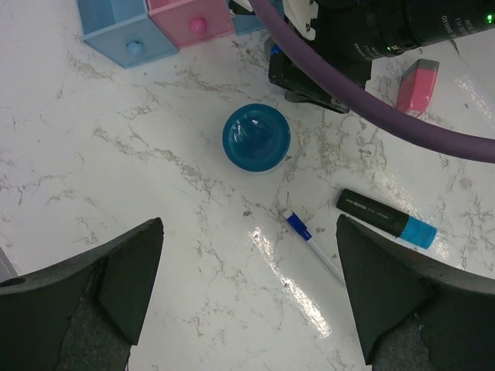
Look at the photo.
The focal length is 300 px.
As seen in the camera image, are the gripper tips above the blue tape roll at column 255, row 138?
No.

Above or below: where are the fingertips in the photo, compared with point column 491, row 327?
Above.

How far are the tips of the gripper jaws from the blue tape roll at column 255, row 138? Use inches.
Roughly 5.8in.

